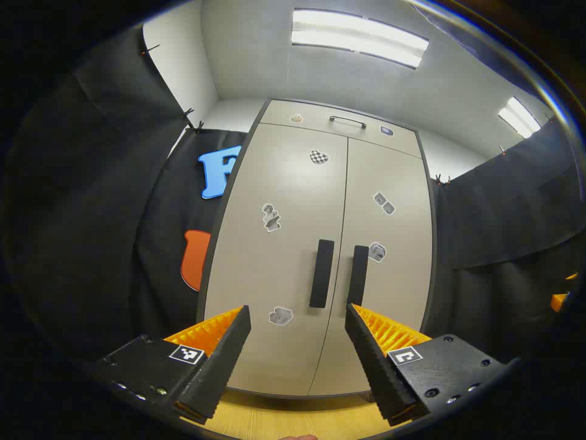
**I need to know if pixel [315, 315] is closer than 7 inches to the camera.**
No

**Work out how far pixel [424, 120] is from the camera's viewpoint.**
63.0 inches

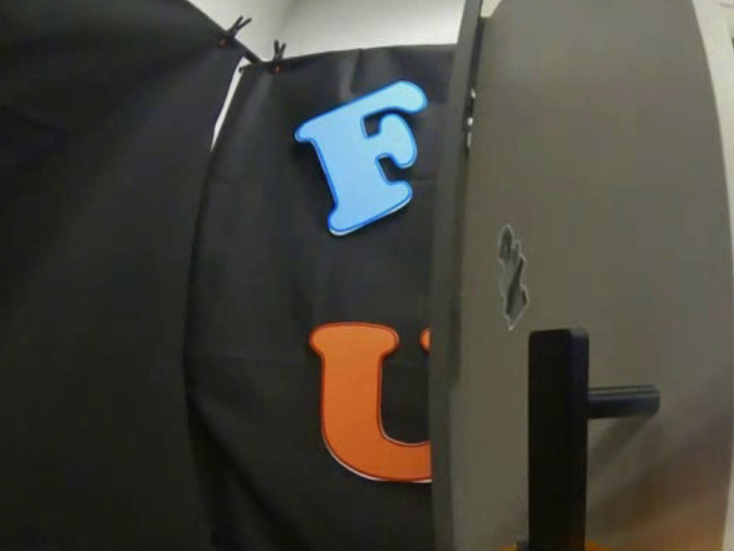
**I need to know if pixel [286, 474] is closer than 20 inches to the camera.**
No

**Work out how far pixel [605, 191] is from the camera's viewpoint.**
6.1 inches

